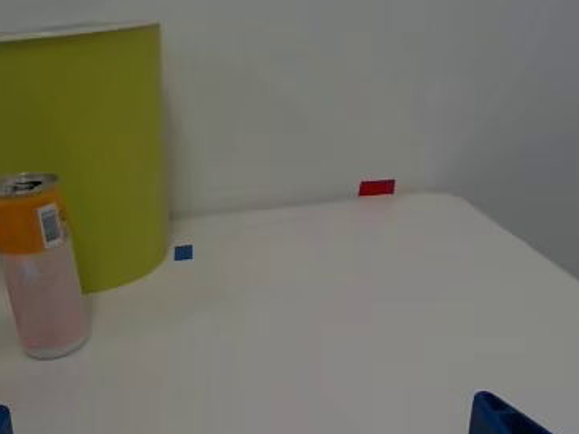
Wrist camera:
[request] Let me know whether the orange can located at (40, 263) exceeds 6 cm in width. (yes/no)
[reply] No
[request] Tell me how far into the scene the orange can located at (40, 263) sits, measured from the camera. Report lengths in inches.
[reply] The depth of the orange can located at (40, 263) is 17.4 in.
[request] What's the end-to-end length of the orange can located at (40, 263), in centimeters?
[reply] The estimate for the length of the orange can located at (40, 263) is 13.9 cm.
